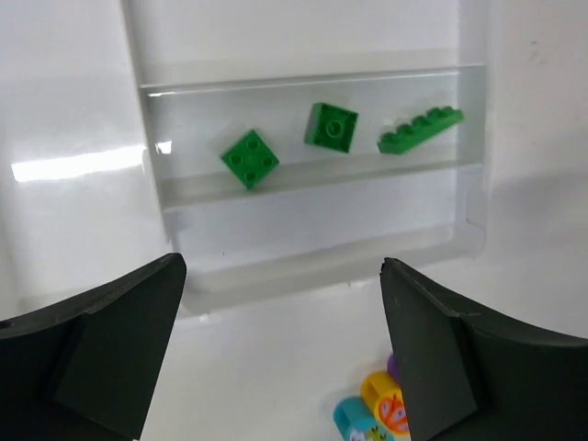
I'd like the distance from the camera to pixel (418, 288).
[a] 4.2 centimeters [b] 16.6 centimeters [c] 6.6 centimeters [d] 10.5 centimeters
d
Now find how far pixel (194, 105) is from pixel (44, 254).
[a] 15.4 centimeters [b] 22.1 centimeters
a
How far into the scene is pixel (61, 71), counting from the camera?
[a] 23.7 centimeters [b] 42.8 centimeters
a
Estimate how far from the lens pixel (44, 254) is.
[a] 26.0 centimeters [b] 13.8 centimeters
a
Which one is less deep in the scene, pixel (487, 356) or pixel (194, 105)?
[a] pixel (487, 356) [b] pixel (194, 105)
a
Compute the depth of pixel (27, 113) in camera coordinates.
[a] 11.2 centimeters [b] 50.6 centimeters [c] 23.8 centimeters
c
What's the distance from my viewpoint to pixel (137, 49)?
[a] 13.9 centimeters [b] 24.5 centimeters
b
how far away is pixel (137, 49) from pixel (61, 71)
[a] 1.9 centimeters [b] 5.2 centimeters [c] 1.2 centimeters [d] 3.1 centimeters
b
